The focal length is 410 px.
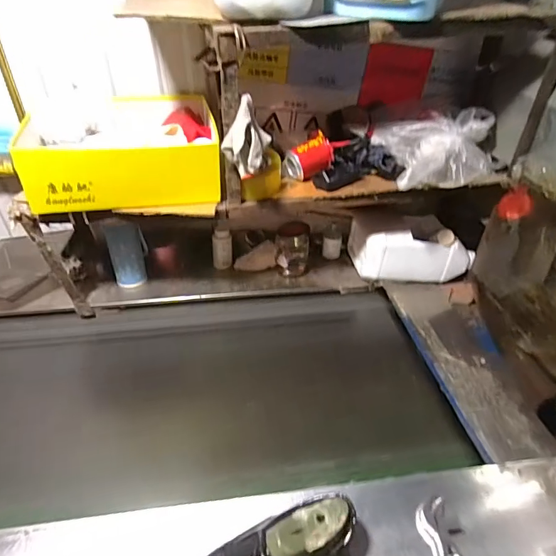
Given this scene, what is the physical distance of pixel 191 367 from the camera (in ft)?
2.893

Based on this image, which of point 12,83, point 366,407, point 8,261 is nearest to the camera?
point 366,407

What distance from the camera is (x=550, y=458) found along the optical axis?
0.664 meters

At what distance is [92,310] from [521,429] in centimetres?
87.7

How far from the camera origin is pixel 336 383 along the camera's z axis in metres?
0.815

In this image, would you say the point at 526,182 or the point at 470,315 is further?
the point at 470,315

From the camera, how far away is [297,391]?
0.834m

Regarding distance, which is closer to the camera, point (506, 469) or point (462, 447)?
point (506, 469)

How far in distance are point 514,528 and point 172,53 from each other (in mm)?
1017

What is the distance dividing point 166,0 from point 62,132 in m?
0.324

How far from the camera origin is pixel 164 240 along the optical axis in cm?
103.8

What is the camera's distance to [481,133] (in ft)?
2.850

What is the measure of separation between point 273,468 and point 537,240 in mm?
673

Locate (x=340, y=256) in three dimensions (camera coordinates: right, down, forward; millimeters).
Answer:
(170, -57, 1122)

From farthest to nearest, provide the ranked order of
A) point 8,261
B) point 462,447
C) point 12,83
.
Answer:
1. point 8,261
2. point 12,83
3. point 462,447

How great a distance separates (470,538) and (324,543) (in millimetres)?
224

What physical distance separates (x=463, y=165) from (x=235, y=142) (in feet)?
1.475

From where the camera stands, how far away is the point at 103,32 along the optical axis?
841 mm

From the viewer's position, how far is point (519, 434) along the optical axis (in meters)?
0.693

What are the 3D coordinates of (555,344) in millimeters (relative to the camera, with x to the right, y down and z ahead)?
(690, 165, 1026)

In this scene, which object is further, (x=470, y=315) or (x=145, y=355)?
(x=470, y=315)

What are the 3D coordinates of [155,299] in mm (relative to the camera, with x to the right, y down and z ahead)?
(-289, 50, 977)

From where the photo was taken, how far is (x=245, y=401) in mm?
836
